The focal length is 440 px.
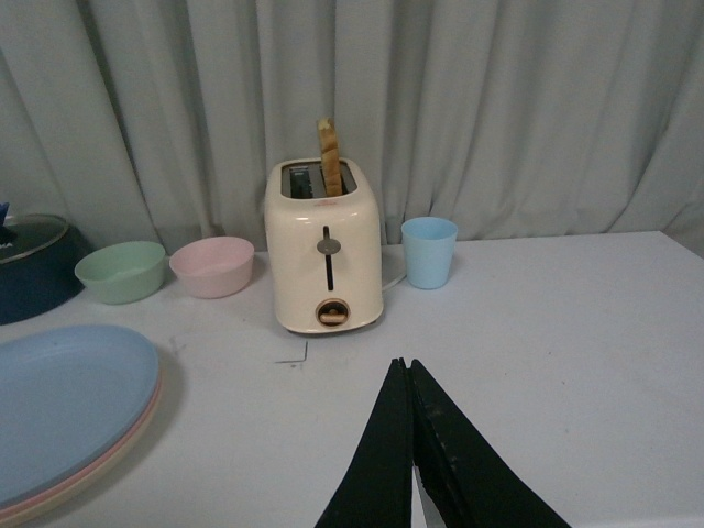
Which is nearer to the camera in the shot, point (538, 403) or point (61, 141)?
point (538, 403)

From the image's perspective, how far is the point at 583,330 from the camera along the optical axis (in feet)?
1.764

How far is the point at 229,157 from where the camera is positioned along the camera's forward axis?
2.054ft

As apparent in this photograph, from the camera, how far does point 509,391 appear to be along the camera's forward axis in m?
0.453

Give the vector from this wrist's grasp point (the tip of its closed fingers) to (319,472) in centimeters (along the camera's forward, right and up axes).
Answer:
(27.2, -3.6, -15.1)

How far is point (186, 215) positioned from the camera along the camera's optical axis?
26.83 inches

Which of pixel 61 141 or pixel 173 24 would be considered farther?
pixel 61 141

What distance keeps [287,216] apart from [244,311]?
0.182 m

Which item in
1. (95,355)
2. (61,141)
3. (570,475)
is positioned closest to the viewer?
(570,475)

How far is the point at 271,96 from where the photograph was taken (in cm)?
58.3

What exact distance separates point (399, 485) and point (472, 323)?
1.678 ft

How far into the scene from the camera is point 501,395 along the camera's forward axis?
0.449 meters

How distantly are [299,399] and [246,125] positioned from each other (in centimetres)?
37.9

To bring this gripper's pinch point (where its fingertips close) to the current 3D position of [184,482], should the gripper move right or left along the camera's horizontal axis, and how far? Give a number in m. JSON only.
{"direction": "left", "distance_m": 0.150}

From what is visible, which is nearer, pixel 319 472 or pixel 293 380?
pixel 319 472

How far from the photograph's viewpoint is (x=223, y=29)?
536mm

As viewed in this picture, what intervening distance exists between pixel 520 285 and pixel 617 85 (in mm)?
313

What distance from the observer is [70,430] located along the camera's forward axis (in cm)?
41.3

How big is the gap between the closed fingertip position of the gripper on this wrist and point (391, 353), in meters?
0.412

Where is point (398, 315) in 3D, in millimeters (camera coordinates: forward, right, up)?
(573, 60, -60)

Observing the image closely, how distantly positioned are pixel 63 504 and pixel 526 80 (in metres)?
0.709

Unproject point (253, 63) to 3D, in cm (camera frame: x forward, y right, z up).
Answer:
(57.2, -13.0, 27.1)

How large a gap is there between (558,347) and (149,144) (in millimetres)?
600

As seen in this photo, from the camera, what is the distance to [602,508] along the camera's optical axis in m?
0.342

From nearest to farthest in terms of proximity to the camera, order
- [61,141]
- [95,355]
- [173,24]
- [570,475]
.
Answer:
[570,475], [95,355], [173,24], [61,141]

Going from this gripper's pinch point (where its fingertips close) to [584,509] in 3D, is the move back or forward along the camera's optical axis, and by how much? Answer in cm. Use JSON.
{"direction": "forward", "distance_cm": 24.1}

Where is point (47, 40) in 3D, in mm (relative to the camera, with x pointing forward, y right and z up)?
(521, -365, 275)
